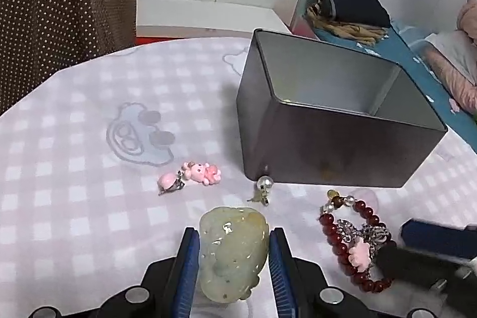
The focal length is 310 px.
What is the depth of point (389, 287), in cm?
17.3
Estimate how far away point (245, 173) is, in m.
0.21
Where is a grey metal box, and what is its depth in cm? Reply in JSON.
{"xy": [333, 127], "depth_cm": 17.8}
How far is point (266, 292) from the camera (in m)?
0.16
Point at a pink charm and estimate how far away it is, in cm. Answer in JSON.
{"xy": [210, 174], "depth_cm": 20.3}
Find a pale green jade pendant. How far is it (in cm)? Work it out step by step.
Location: (233, 256)
Opposite edges: (232, 303), (234, 207)
Apparent size = √((234 − 232)² + (303 − 207)²) = 96 px
Physical size ≈ 4.1 cm
Distance from the camera = focal length × physical size ÷ apparent size = 310 × 4.1 ÷ 96 = 13.2 cm
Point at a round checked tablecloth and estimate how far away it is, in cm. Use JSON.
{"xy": [42, 187], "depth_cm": 17.2}
